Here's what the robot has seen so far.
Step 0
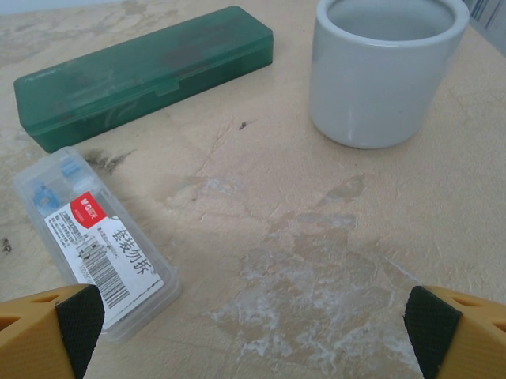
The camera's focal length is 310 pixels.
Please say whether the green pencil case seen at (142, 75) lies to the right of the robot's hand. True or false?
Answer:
False
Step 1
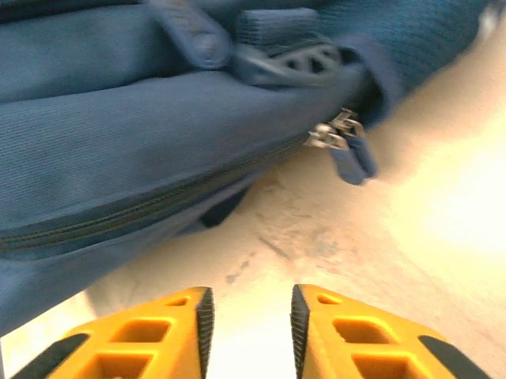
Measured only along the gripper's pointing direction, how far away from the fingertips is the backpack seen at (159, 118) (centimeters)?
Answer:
Something like 3.2 centimetres.
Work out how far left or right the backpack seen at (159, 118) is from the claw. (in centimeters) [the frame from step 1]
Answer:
That's 3.2 centimetres to the left.
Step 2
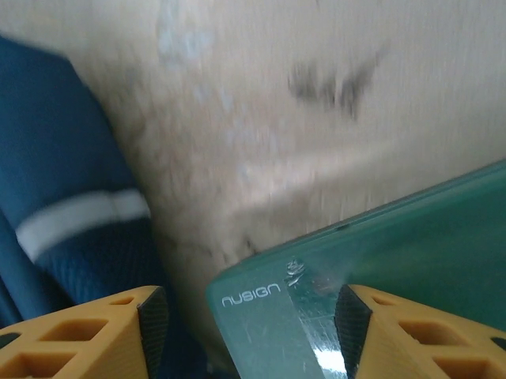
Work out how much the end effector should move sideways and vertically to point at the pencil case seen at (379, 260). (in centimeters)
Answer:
Jog 3.7 centimetres to the right and 1.3 centimetres up.
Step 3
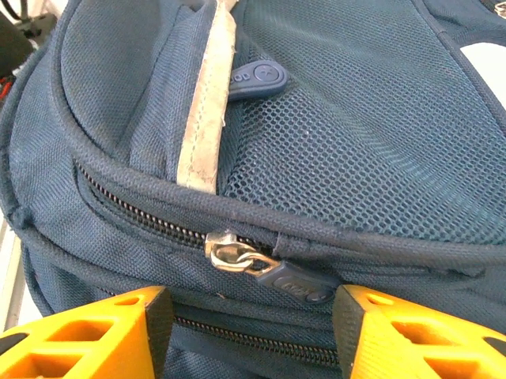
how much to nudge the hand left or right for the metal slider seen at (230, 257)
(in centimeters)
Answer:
Best guess: 0.7 centimetres to the left.
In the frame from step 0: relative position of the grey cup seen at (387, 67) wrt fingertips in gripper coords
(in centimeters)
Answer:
It's 6.6 centimetres to the right, 6.0 centimetres up and 9.8 centimetres forward.
